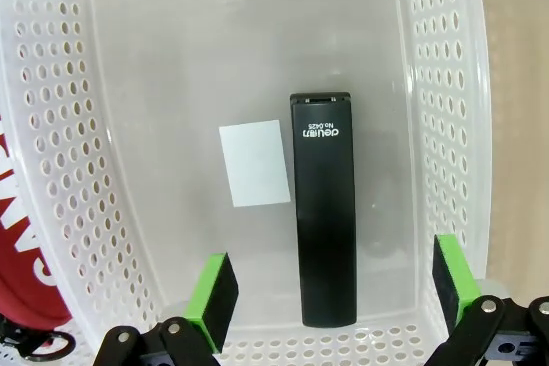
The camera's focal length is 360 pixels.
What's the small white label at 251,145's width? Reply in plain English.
Probably around 0.035 m.
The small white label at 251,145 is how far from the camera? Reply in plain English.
Depth: 0.207 m.
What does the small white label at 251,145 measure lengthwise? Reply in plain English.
Around 0.049 m, longest side.
